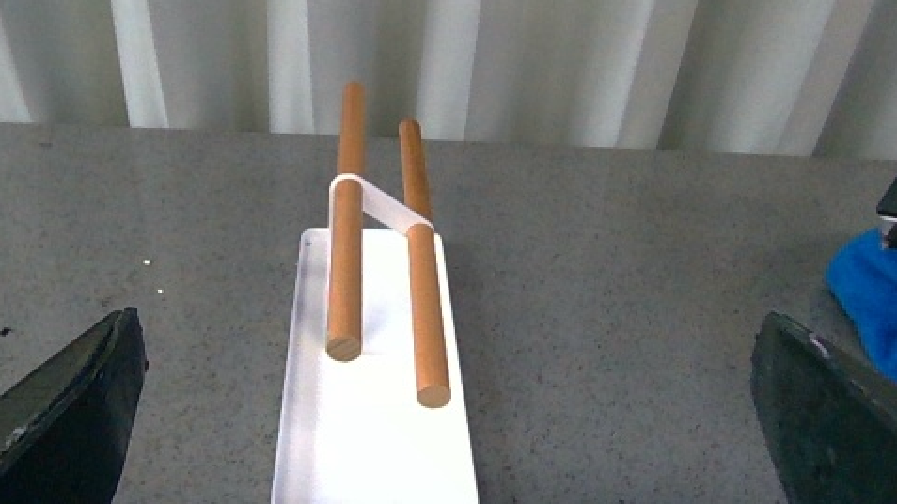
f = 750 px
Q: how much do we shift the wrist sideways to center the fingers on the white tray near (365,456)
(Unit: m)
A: left 0.012 m
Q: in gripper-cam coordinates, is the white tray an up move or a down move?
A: down
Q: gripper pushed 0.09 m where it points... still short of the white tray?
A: yes
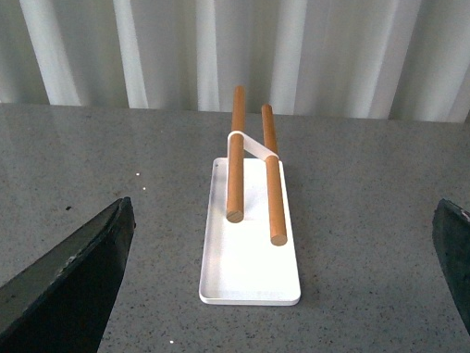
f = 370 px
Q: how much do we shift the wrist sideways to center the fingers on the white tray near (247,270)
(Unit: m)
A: left 0.006 m
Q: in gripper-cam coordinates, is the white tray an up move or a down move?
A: down
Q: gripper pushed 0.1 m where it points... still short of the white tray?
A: yes
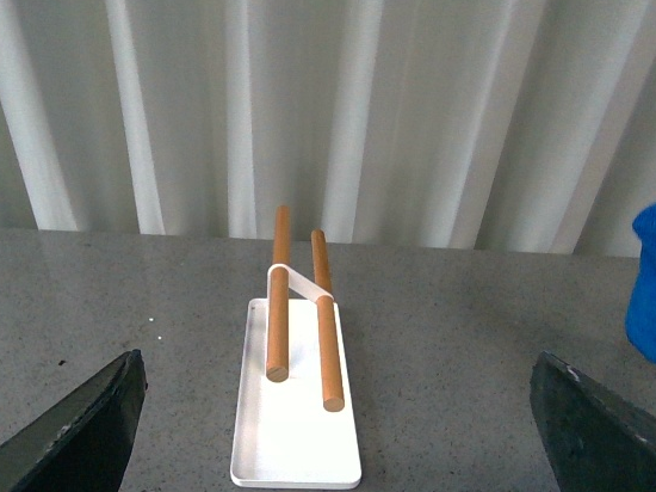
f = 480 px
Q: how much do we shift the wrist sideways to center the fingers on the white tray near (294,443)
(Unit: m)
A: left 0.004 m
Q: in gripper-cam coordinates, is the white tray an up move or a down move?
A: down
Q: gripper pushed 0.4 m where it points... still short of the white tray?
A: no
